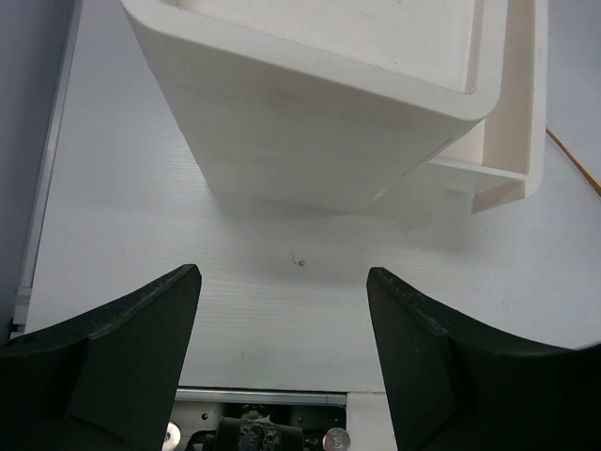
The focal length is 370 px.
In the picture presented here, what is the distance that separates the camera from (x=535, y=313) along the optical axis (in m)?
0.43

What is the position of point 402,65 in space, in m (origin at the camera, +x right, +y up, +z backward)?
(0.058, 0.090, -0.199)

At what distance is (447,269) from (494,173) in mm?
168

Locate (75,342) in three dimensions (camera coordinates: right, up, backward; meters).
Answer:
(-0.042, -0.021, -0.069)

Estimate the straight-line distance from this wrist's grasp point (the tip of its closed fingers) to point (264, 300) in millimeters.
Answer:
262

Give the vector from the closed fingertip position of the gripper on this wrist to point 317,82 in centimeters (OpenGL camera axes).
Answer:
(1.6, 8.8, -2.5)

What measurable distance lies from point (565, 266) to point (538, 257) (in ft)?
0.12

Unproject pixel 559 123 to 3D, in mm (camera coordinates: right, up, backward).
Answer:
(346, 142, -476)

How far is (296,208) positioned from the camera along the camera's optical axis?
42.2cm

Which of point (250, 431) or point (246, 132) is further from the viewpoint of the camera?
point (250, 431)

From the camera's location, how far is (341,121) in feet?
0.69

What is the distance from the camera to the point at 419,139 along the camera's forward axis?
21.7 cm

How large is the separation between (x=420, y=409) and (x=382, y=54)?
0.582ft

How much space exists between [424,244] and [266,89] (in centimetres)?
31.1

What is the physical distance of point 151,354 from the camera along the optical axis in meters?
0.10

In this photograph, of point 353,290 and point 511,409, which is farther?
point 353,290

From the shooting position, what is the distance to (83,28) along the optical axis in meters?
0.43

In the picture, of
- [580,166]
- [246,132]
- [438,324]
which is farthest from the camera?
[580,166]

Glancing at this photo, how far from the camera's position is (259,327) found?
1.305 feet

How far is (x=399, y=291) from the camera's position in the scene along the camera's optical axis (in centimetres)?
11.2

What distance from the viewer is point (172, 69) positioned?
0.18 metres

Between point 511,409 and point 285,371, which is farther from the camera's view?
point 285,371

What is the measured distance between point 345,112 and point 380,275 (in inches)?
4.06

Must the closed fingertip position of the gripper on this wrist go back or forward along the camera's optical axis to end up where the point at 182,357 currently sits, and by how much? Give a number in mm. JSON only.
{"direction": "back", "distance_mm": 19}

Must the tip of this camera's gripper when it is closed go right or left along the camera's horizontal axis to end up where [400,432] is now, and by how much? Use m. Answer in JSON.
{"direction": "right", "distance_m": 0.036}

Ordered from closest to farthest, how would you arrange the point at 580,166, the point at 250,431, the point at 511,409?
the point at 511,409 < the point at 250,431 < the point at 580,166
